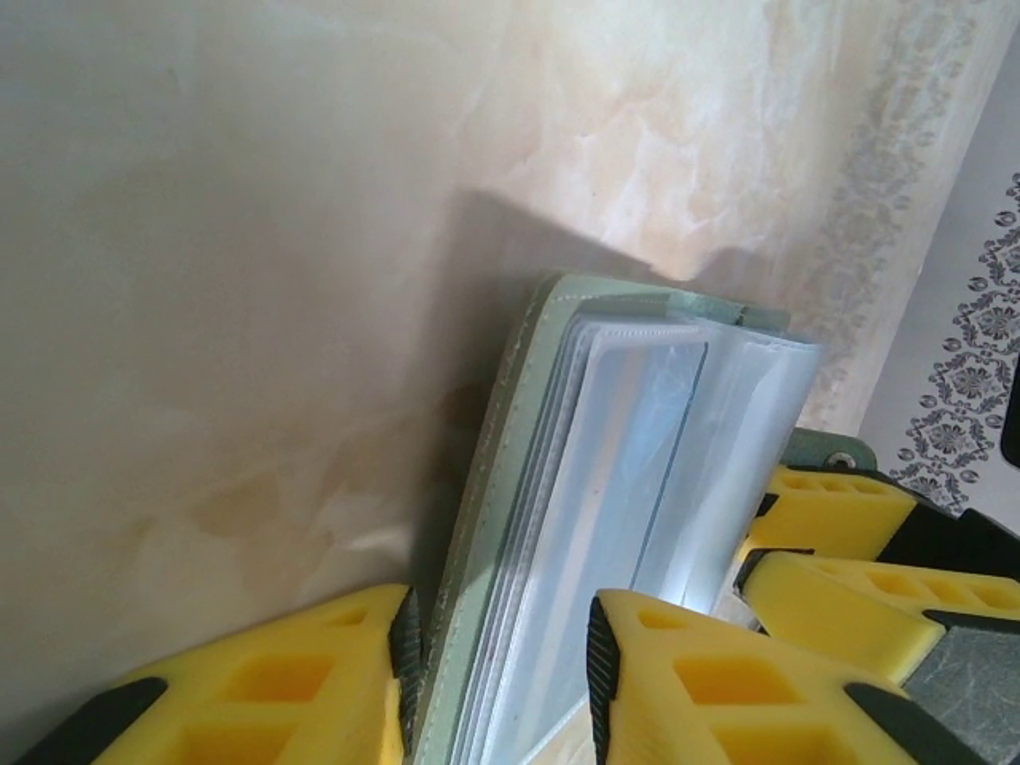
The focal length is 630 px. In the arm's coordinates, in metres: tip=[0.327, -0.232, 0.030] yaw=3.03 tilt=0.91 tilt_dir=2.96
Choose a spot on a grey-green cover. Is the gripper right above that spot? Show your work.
Grey-green cover: at (493, 478)
Where the gripper would land: (485, 604)
Error right in the image ≈ 0.004 m
Error up in the image ≈ 0.022 m
Image right, in the arm's axes = (cos(yaw), sin(yaw)) = (cos(3.03), sin(3.03)) = (-0.994, 0.111)
Image up, in the arm's axes = (-sin(yaw), cos(yaw)) = (-0.111, -0.994)
Move = error right · image right + error up · image up = 0.004 · (-0.994, 0.111) + 0.022 · (-0.111, -0.994) = (-0.006, -0.021) m
Goal = tip + move = (0.327, -0.232) + (-0.006, -0.021) = (0.321, -0.253) m
Length of the move = √((-0.006)² + (-0.021)²) = 0.022 m
Lined up (within 0.02 m)? 0.022 ≥ 0.02, so no
